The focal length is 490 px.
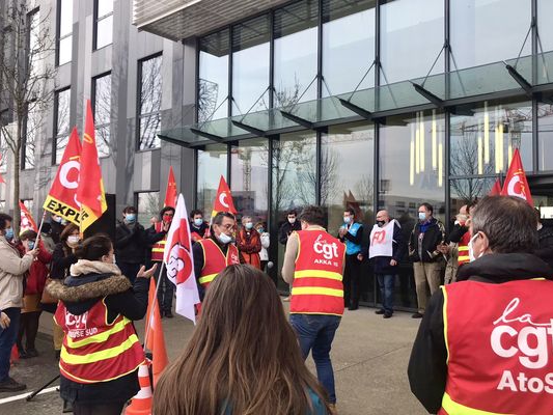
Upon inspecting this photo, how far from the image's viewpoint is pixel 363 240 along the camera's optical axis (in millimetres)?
9687

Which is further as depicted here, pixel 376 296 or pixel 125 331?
pixel 376 296

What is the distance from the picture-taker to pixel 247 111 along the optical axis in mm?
12068

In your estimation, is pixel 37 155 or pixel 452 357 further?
pixel 37 155

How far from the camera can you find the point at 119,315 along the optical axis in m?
3.48

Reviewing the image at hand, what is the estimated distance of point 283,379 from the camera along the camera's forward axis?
4.90ft

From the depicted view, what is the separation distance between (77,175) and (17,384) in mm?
2385

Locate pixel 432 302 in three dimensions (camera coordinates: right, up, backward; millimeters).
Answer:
(623, -380, -1955)

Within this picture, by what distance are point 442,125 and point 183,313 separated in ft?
20.4

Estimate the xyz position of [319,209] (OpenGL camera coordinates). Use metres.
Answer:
(0.41, -0.01, -4.69)

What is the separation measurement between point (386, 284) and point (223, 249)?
4254mm

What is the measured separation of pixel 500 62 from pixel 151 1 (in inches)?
323

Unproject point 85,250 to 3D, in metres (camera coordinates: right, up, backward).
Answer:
(-1.32, -0.30, -3.43)

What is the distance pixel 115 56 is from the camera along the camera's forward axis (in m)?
14.9

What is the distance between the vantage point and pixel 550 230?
5.40 metres

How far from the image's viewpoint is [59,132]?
56.7 ft

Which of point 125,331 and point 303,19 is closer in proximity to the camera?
point 125,331

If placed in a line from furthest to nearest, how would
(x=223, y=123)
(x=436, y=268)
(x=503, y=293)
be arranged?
(x=223, y=123), (x=436, y=268), (x=503, y=293)

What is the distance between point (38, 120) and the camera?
1817cm

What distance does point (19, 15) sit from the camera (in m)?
13.7

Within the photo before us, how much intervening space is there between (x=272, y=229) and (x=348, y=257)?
2597 mm

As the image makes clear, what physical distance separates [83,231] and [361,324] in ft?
15.0

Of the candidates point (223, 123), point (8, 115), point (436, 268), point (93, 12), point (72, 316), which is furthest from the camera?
point (8, 115)
